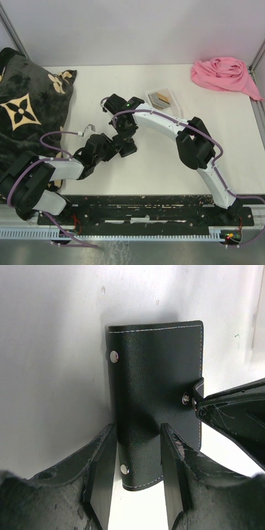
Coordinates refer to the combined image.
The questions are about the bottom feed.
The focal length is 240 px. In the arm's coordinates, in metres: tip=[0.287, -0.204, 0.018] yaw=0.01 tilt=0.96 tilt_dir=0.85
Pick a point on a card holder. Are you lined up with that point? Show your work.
Card holder: pixel (157, 375)
Going straight down, the gripper lands at: (137, 427)
Offset right in the picture ≈ 0.014 m
Offset up in the picture ≈ 0.031 m
Picture right, in the arm's axes = (cos(yaw), sin(yaw)) = (cos(0.01), sin(0.01)) = (1.000, 0.010)
Picture up, in the arm's axes = (-sin(yaw), cos(yaw)) = (-0.010, 1.000)
Move = offset right * picture right + offset up * picture up = 0.014 * (1.000, 0.010) + 0.031 * (-0.010, 1.000) = (0.014, 0.031) m
Goal = tip + move = (0.287, -0.204) + (0.014, 0.031) = (0.301, -0.173) m
Distance to move = sqrt(0.014^2 + 0.031^2) = 0.034 m
Lined up (within 0.02 m)? 0.034 >= 0.02, so no
